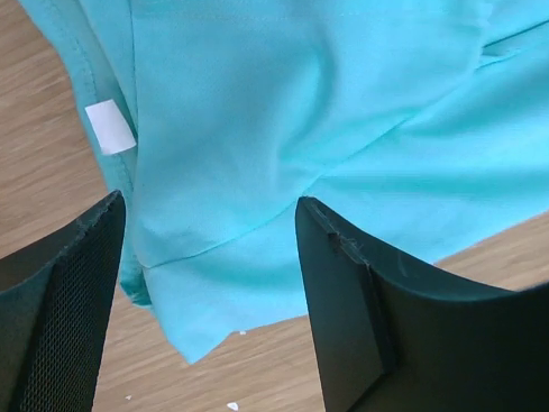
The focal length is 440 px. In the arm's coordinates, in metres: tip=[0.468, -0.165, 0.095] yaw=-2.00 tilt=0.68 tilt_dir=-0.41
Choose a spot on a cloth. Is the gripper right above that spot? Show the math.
Cloth: pixel (312, 46)
Where the gripper would land: (216, 167)
Error right in the image ≈ 0.042 m
Error up in the image ≈ 0.053 m
Image right, in the arm's axes = (cos(yaw), sin(yaw)) = (cos(-2.00), sin(-2.00)) = (-0.416, -0.909)
Image up, in the arm's axes = (-sin(yaw), cos(yaw)) = (0.909, -0.416)
Move = error right × image right + error up × image up = 0.042 × (-0.416, -0.909) + 0.053 × (0.909, -0.416) = (0.031, -0.060) m
New position = tip + move = (0.468, -0.165) + (0.031, -0.060) = (0.499, -0.225) m
Distance to move = √(0.031² + (-0.060)²) = 0.068 m
Lined up (within 0.02 m)? 0.068 ≥ 0.02, so no
